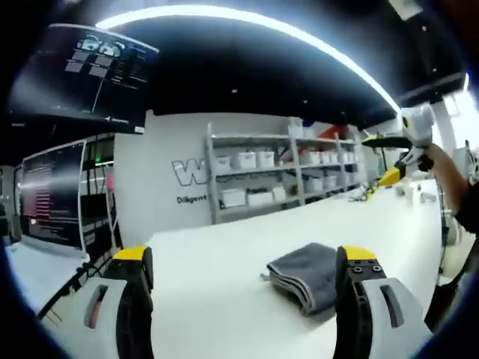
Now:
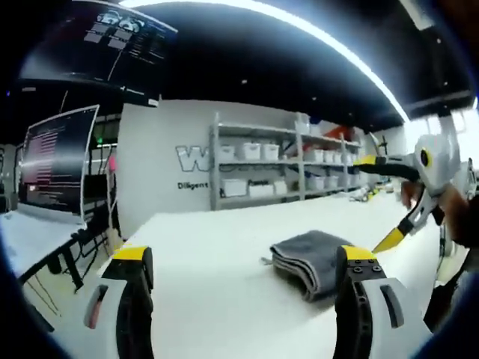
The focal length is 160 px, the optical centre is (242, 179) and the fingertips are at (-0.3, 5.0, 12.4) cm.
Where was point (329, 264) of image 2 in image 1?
[325, 280]
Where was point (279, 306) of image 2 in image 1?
[276, 321]
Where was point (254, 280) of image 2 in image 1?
[253, 296]
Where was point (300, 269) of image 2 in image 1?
[295, 287]
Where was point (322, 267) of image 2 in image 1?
[317, 284]
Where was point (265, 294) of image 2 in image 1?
[263, 310]
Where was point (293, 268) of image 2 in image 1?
[289, 285]
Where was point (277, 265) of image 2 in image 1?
[274, 282]
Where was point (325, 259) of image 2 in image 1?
[321, 274]
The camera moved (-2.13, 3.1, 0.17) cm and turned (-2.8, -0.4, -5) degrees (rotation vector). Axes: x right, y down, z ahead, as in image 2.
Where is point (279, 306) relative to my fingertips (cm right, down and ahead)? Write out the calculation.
In image 1: (276, 321)
Lens distortion: too large to triangulate
Depth ≈ 19.1 cm
Right of the camera ≈ 6.0 cm
Down from the camera ≈ 20.5 cm
Offset = (right, down, depth) - fingertips = (6.0, 20.5, 19.1) - (-0.3, 5.0, 12.4) = (6.3, 15.5, 6.7) cm
Between the fingers? no
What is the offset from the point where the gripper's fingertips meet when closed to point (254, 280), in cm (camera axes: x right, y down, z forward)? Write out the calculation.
In image 1: (253, 296)
Lens distortion: too large to triangulate
Depth ≈ 27.7 cm
Right of the camera ≈ 2.5 cm
Down from the camera ≈ 20.8 cm
Offset = (right, down, depth) - fingertips = (2.5, 20.8, 27.7) - (-0.3, 5.0, 12.4) = (2.8, 15.8, 15.3) cm
Between the fingers? no
